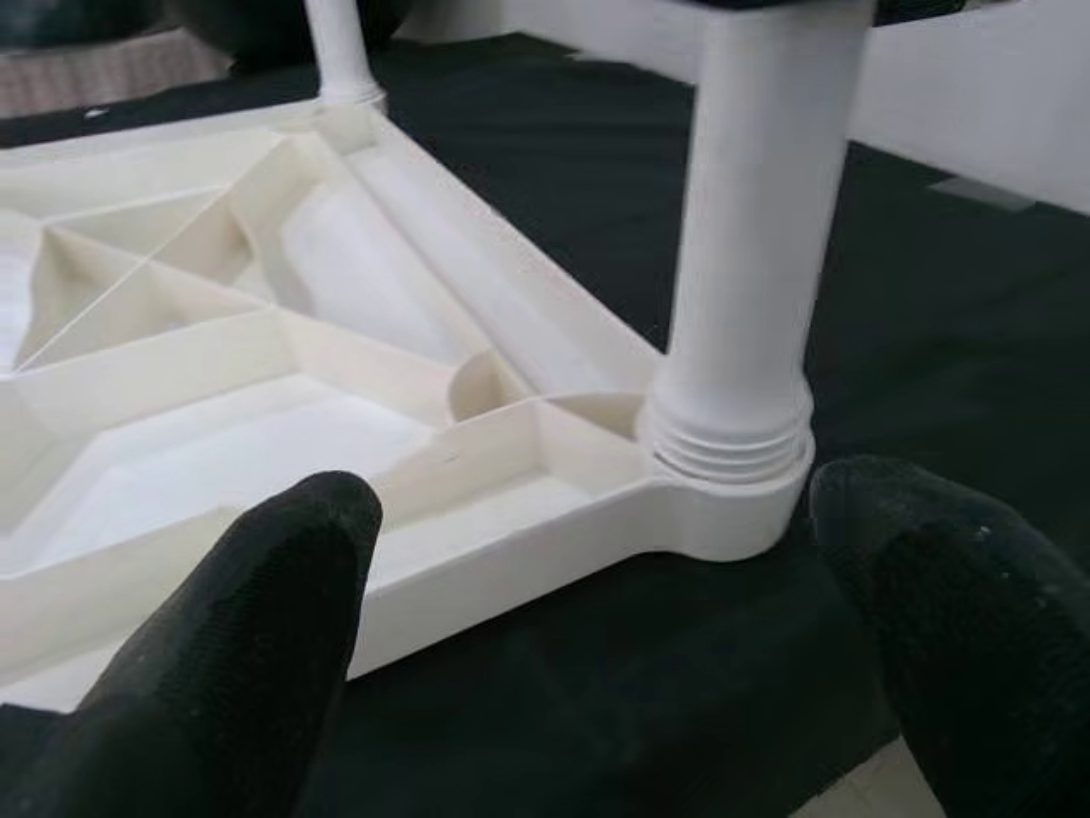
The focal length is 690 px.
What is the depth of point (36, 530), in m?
0.240
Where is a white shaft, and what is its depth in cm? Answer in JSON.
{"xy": [728, 408], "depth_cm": 19.2}
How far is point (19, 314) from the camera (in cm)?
34.6
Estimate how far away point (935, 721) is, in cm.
7.3
